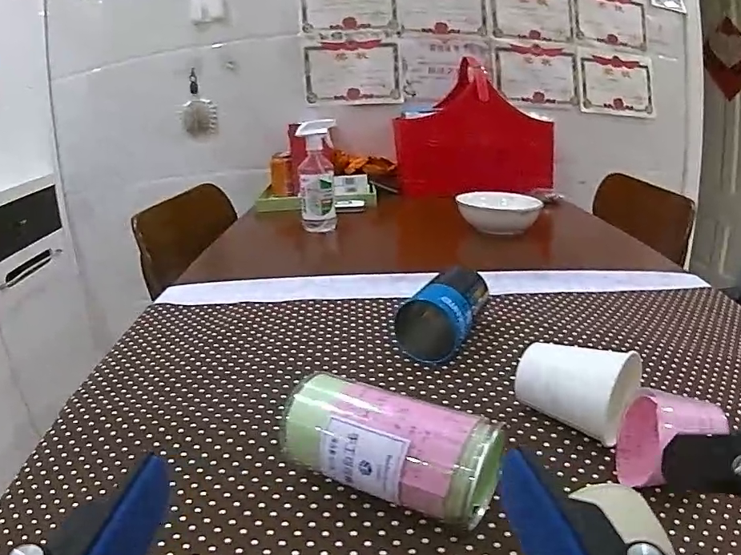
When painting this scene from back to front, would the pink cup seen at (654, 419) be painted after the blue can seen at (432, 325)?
yes
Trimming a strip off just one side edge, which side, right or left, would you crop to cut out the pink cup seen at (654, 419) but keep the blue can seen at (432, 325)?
right
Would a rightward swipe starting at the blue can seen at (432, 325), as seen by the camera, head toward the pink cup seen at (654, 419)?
yes
